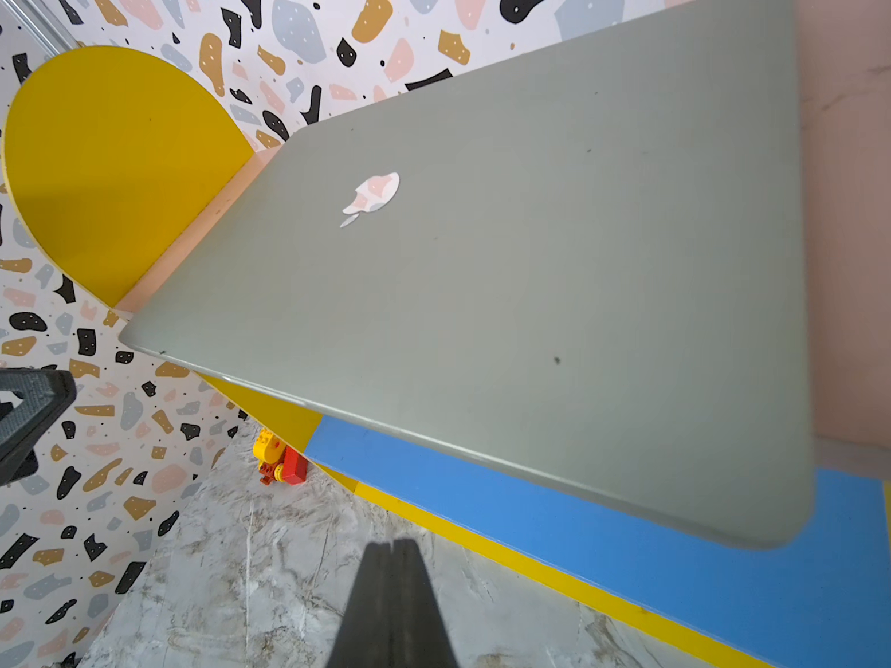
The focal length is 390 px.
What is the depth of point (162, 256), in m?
0.33
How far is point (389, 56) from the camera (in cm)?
35.7
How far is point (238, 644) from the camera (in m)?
0.54
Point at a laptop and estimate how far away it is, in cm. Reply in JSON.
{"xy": [502, 268], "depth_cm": 12.5}
